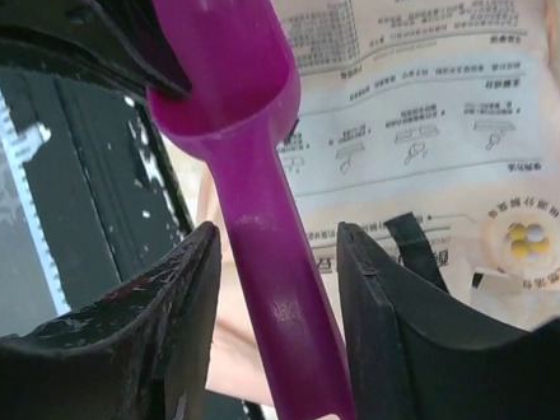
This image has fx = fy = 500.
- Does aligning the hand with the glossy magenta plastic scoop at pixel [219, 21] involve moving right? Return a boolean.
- false
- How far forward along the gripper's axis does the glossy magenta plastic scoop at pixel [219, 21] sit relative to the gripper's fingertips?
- Close to 11.0cm.
